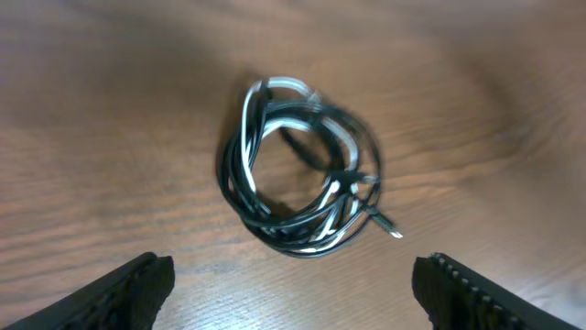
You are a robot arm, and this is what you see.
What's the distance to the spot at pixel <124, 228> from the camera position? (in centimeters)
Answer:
Its depth is about 22.2 cm.
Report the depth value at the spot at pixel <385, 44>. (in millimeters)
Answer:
351 mm or so.
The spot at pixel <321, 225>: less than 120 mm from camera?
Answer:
no
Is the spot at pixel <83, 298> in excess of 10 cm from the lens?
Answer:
no
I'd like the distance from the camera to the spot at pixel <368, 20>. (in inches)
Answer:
I'd say 13.7 in.
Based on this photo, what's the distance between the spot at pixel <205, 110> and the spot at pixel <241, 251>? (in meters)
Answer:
They're about 0.125 m apart.
